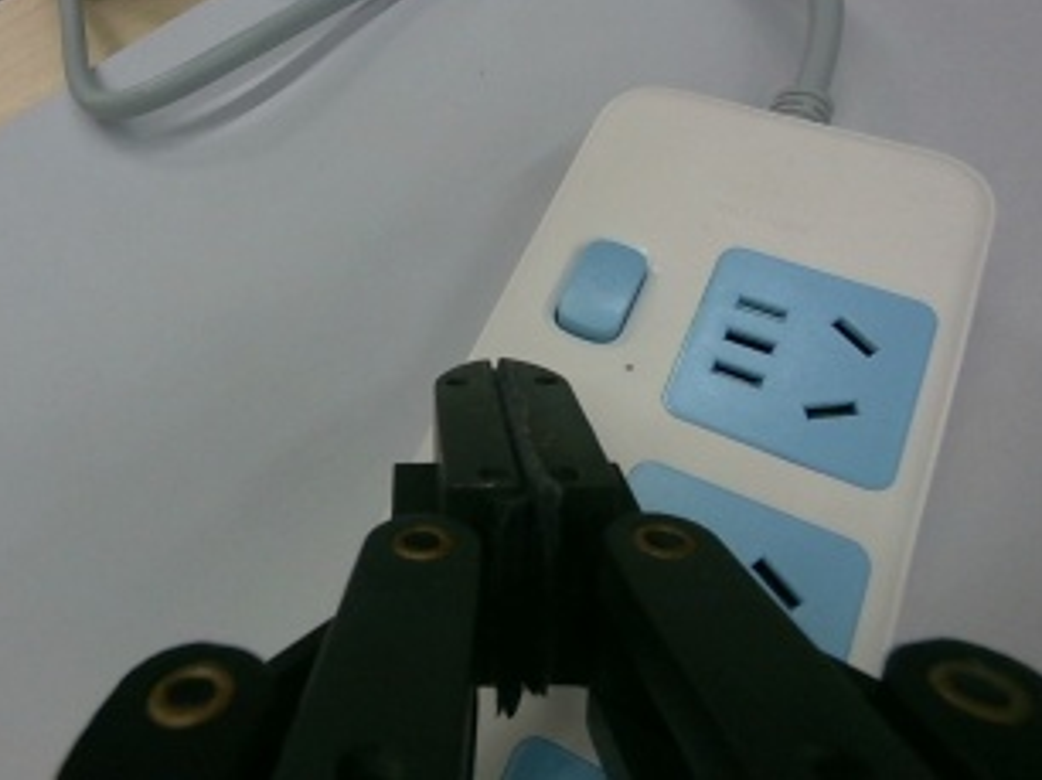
> 0.023 m of clearance, enough for the small blue switch at x=604, y=277? Return a boolean.
True
> Please give distance of the power strip at x=740, y=294 from the small blue switch at x=604, y=277.
0.023 m.
> Tell me how far into the scene the power strip at x=740, y=294 sits, measured from the camera.
0.124 m.
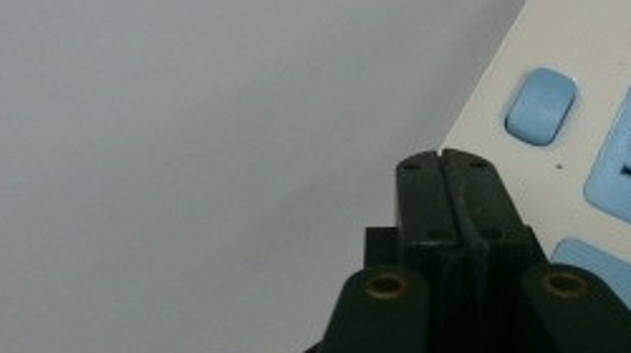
> Tell me how far into the scene the small blue switch at x=546, y=94 sits, measured from the camera.
0.125 m.
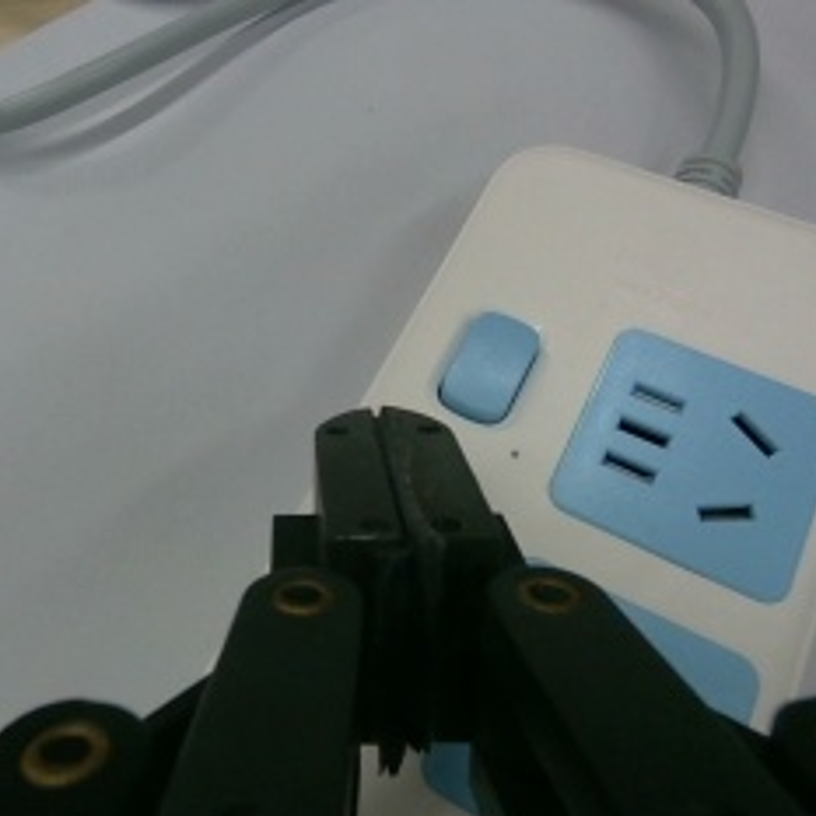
> Tell me how far into the scene the power strip at x=646, y=348 sits, measured from the camera.
0.122 m.
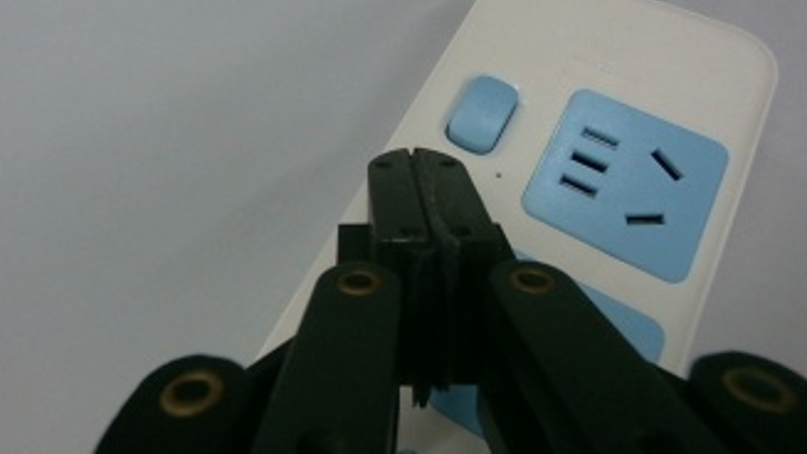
> Tell me how far into the scene the small blue switch at x=484, y=107 sits, measured from the camera.
0.123 m.
